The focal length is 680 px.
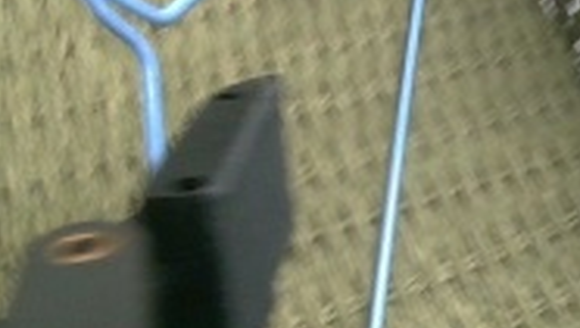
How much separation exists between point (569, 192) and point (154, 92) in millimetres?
156

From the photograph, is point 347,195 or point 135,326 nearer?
point 135,326

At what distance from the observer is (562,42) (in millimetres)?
273

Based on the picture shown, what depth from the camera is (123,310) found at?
69 millimetres

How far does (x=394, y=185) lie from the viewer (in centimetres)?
23.8

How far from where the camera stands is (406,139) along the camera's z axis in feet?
0.812

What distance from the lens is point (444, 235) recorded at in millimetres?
231

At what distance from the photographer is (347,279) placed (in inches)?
8.72

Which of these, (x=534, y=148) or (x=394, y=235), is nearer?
(x=394, y=235)

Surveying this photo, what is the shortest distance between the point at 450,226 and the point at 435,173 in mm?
21

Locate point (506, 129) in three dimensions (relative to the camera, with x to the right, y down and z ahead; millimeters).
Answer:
(84, -13, 253)

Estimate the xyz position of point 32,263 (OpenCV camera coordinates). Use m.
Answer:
(-0.027, 0.011, 0.078)

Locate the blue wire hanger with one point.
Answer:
(397, 135)

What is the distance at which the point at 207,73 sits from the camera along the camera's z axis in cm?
25.5

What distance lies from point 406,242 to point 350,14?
98 mm

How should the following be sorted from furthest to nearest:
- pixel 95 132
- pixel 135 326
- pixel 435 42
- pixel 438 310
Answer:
pixel 435 42 > pixel 95 132 > pixel 438 310 > pixel 135 326

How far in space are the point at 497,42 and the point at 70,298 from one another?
0.775 ft

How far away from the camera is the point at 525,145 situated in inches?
9.86
